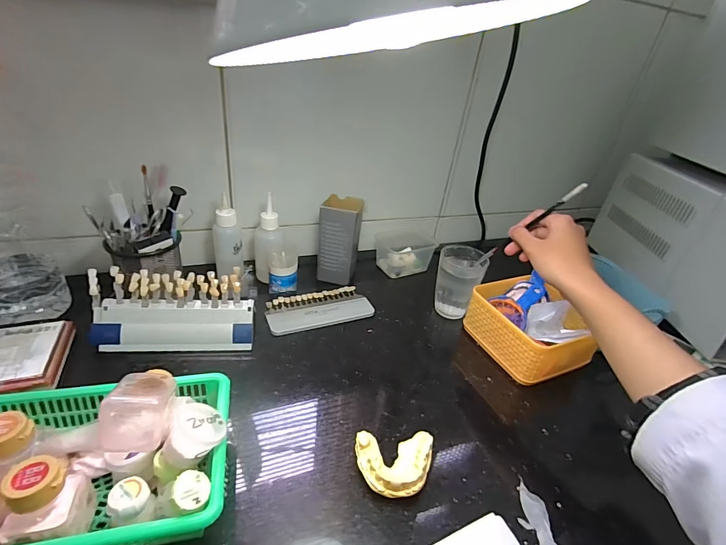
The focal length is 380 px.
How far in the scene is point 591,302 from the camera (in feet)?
1.173

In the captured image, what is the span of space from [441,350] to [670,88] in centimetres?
65.3

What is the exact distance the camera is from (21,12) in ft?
1.246

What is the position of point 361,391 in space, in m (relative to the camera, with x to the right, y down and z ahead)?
(-0.002, 0.134, 0.421)

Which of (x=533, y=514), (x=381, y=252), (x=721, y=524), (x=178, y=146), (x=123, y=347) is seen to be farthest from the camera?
(x=381, y=252)

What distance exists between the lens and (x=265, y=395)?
403mm

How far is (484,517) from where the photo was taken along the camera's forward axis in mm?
320

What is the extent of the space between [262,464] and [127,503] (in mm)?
108

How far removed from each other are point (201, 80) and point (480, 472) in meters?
0.575

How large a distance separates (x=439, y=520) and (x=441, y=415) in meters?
0.107

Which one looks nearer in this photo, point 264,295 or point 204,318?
point 204,318

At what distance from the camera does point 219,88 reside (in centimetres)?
51.7

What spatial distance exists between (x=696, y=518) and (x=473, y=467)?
0.160 m

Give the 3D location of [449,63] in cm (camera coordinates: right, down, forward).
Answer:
(14.6, -35.2, 63.4)

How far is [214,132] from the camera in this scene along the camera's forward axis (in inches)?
21.40

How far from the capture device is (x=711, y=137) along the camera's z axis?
1.943ft

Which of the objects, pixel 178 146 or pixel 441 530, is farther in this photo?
pixel 178 146

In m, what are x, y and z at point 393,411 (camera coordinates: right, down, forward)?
(0.033, 0.149, 0.405)

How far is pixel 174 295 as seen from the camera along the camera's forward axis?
17.56 inches

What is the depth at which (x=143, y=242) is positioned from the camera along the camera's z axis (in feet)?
1.505

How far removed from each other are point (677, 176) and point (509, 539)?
0.613 metres

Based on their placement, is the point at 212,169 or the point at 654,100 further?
the point at 654,100

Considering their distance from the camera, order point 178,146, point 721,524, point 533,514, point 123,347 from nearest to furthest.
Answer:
1. point 721,524
2. point 533,514
3. point 123,347
4. point 178,146
